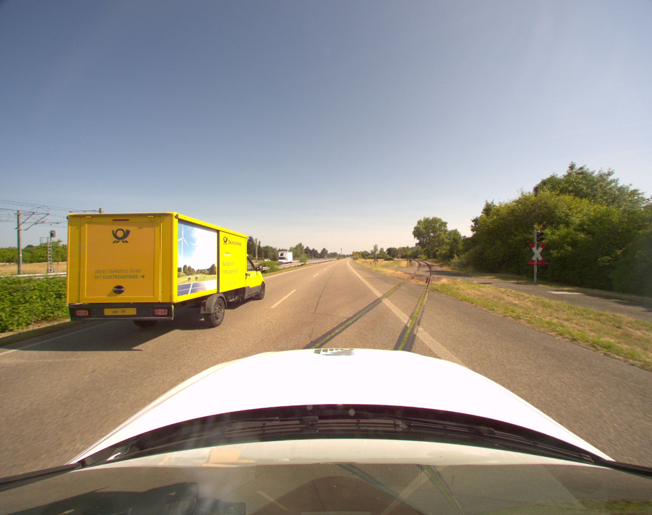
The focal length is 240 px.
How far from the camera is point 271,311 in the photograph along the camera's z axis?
21.5 feet

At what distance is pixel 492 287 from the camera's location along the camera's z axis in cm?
1072

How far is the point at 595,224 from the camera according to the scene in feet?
41.4

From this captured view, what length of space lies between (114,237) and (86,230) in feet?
1.12

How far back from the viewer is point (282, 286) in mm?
12073

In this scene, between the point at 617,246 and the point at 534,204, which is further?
the point at 534,204

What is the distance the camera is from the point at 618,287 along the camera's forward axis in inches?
409

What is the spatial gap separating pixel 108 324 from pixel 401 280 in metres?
13.0

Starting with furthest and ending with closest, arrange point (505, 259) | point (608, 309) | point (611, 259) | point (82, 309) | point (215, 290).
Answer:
1. point (505, 259)
2. point (611, 259)
3. point (608, 309)
4. point (215, 290)
5. point (82, 309)

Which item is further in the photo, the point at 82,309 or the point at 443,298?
the point at 443,298

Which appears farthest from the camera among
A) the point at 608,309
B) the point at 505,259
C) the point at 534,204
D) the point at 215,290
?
the point at 505,259

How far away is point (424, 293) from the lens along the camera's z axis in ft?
31.2

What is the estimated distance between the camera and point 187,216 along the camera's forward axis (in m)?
4.45

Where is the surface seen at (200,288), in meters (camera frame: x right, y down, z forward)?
(-2.50, 0.61, 4.68)

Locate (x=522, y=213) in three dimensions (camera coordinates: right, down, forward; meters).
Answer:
(14.02, -3.07, 17.85)

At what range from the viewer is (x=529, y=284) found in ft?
38.7

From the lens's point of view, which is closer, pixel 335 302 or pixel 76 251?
pixel 76 251

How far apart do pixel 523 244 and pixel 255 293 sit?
1854cm

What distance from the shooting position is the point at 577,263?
41.8 feet

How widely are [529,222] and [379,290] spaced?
589 inches

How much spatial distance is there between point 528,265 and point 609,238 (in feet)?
13.2

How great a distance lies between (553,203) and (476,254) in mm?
6674

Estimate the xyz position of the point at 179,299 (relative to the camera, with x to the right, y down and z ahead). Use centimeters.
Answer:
(-259, 74, 417)
